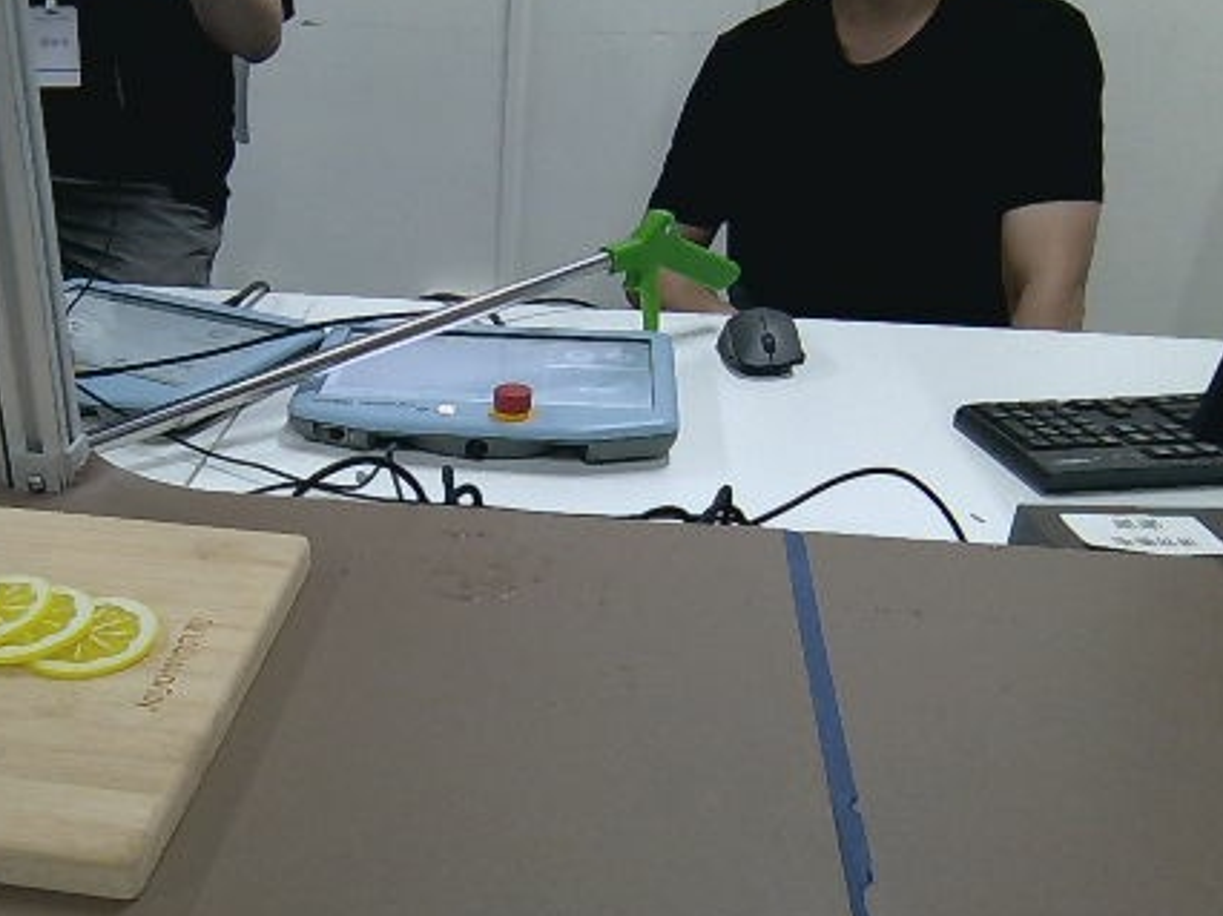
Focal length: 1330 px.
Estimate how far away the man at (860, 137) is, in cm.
150.9
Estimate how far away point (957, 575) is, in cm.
63.6
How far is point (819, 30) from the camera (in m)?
1.53
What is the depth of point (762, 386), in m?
1.14
